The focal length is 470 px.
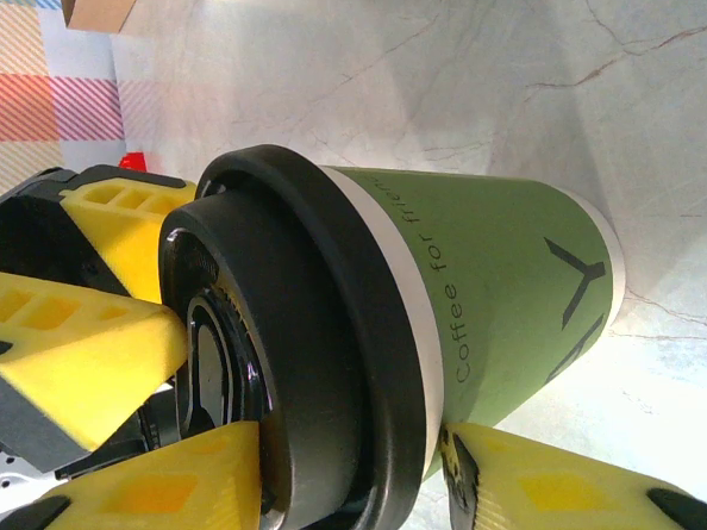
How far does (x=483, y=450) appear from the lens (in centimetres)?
7.5

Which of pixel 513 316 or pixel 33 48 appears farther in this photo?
pixel 33 48

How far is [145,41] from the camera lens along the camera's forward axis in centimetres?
50.3

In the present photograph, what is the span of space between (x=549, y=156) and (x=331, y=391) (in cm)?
12.5

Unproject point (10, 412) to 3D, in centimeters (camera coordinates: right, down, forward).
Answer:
(-8.1, 3.5, 10.9)

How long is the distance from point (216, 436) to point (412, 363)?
0.120 ft

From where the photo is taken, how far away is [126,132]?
638 mm

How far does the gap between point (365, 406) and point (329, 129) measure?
0.686 ft

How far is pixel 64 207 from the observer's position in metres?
0.150

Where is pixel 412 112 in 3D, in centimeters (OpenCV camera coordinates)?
(2.6, -6.7, 20.7)

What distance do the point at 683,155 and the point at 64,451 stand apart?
0.598ft

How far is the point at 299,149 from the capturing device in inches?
11.34

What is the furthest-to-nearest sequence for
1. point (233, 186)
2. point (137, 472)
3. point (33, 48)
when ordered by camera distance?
point (33, 48) > point (233, 186) > point (137, 472)

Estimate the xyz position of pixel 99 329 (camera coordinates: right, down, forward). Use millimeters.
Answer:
(-59, 15, 107)

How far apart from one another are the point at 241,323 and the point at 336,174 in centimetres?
3.4

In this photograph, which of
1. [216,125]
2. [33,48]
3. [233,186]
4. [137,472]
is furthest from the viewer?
[33,48]

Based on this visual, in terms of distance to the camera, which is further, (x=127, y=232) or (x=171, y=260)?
(x=127, y=232)

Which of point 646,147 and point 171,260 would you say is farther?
point 646,147

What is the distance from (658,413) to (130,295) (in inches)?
7.19

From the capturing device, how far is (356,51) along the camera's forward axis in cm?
23.0

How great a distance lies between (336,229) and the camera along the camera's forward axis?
0.078m

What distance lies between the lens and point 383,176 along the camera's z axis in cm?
10.2

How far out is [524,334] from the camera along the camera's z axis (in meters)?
0.103
